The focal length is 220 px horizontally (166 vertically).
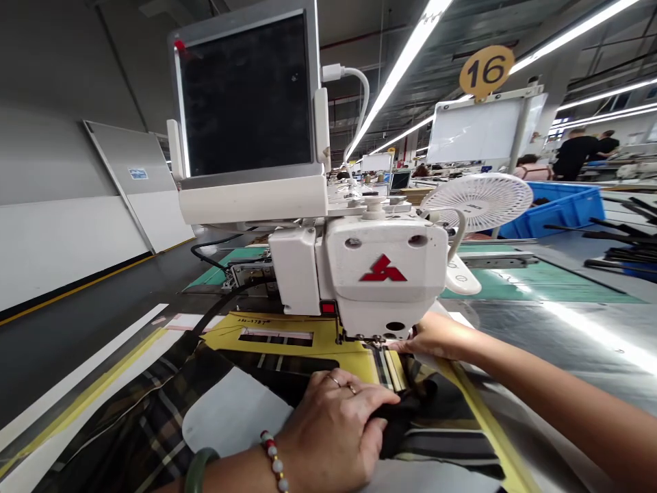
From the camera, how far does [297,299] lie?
0.240 metres

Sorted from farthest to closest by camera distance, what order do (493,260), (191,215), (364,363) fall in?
(493,260), (364,363), (191,215)

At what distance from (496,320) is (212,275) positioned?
2.009ft

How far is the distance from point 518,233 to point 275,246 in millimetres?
1458

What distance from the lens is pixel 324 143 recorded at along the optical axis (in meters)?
0.192

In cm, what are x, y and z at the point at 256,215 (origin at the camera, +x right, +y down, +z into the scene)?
(-7.1, -4.0, 20.2)

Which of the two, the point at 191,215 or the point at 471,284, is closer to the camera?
the point at 191,215

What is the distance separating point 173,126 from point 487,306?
0.600m

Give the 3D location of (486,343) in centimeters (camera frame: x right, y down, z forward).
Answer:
(15.5, 13.3, 26.6)

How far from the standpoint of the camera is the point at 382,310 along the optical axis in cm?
24.0

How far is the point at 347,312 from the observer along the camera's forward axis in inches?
9.61

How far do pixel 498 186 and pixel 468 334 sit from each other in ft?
1.222

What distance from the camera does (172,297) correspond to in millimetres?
467

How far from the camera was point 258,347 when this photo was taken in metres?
0.324

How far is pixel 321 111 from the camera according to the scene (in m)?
0.190

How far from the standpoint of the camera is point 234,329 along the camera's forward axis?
0.359 m

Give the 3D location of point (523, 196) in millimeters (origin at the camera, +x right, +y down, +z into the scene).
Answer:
(346, -122, 500)

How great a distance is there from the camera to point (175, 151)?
0.633 ft

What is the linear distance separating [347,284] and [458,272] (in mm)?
126

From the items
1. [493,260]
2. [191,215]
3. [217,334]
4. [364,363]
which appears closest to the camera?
[191,215]

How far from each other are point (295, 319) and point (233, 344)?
11.7 cm

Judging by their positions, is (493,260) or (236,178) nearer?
(236,178)

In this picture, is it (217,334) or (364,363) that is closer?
(364,363)
